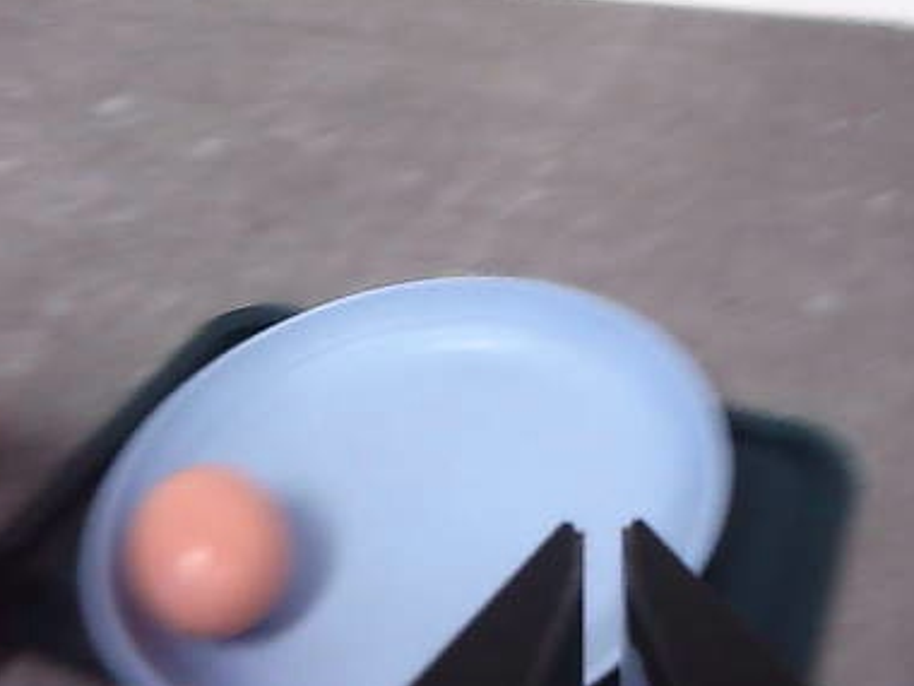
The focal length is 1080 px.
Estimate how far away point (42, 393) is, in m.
0.433
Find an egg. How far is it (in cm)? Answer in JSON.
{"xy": [205, 547], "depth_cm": 31.6}
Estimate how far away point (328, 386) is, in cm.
41.0
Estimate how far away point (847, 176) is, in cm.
54.4
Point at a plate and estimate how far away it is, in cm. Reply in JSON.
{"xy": [424, 422], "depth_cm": 40.0}
